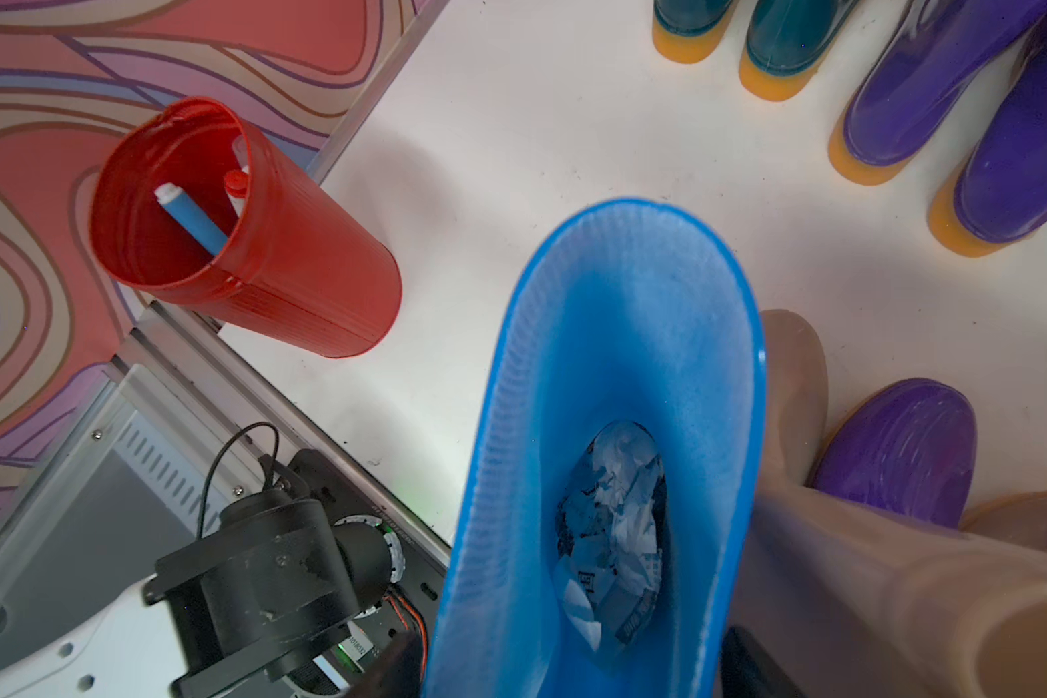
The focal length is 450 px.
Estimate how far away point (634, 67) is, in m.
0.38
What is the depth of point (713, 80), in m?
0.37
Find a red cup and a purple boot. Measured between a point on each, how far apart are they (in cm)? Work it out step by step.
Red cup: pixel (299, 279), depth ≈ 28.0 cm
Purple boot: pixel (895, 462), depth ≈ 26.7 cm
Difference in the image plane ≈ 37.8 cm
Depth difference = 28.0 − 26.7 = 1.3 cm
Distance = √(difference in the image plane² + depth difference²) = √(37.8² + 1.3²) = 37.8 cm
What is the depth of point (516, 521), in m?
0.09
